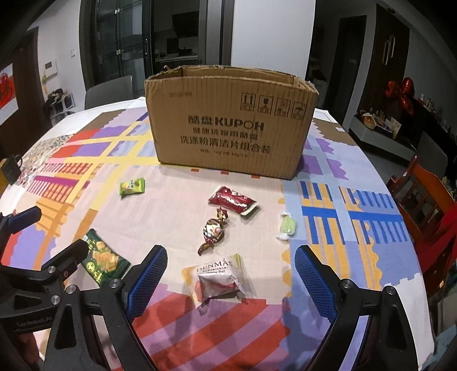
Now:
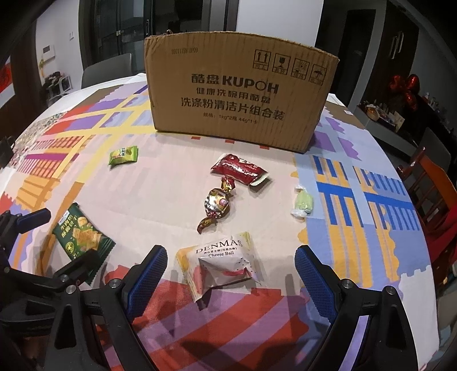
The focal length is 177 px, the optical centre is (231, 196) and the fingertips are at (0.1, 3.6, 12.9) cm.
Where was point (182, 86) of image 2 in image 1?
[180, 126]
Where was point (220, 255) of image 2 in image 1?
[215, 272]
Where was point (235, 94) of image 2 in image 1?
[227, 133]
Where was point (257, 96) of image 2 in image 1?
[246, 134]
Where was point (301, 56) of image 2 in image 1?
[282, 95]
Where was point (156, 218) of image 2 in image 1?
[163, 243]
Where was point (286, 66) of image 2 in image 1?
[269, 106]
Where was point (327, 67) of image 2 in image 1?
[307, 103]
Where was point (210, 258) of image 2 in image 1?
[207, 275]
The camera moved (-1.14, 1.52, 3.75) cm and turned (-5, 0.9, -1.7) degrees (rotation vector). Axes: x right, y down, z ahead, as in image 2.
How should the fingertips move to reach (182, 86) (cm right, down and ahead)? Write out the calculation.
In image 1: (180, 126)
Lens distortion: too large to triangulate
Depth by eye ≈ 18.4 cm
Right of the camera ≈ -6.2 cm
Down from the camera ≈ -13.8 cm
From the fingertips = (right, down, depth) − fingertips = (-6.2, -13.8, 18.4) − (0.1, 3.6, 12.9) = (-6.3, -17.4, 5.5) cm
Between the fingers? no
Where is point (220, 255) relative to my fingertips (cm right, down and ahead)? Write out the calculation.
In image 1: (215, 272)
Lens distortion: small
Without the rotation = (215, 272) rotated by (5, -0.9, 1.7) degrees = (211, 254)
Disparity in x = 211 − 220 = -9 px, too small to triangulate
Depth by eye ≈ 11.5 cm
Right of the camera ≈ -0.7 cm
Down from the camera ≈ 4.0 cm
From the fingertips = (right, down, depth) − fingertips = (-0.7, 4.0, 11.5) − (0.1, 3.6, 12.9) = (-0.8, 0.4, -1.4) cm
Between the fingers? yes
